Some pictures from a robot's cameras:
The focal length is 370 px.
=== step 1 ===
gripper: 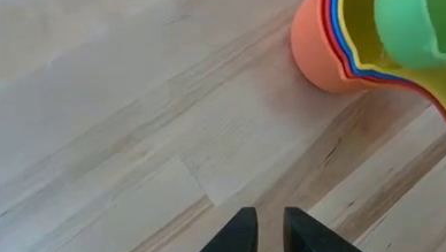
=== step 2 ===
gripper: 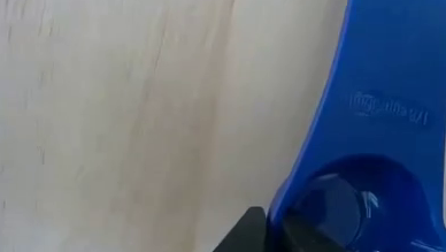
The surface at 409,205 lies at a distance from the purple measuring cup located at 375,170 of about 1.6 centimetres.
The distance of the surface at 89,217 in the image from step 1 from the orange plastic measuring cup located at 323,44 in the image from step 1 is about 18.0 centimetres.
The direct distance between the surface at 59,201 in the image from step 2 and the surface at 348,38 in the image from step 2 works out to 9.8 centimetres.
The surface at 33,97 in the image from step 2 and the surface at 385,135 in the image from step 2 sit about 10.2 centimetres from each other.
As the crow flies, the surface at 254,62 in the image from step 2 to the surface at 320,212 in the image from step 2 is 5.2 centimetres.
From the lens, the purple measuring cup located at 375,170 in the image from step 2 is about 10.9 centimetres away.
